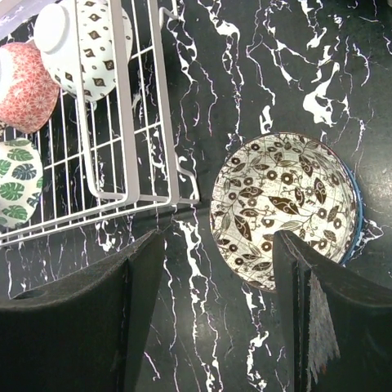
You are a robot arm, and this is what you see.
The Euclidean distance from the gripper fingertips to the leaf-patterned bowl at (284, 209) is 5.5 inches.
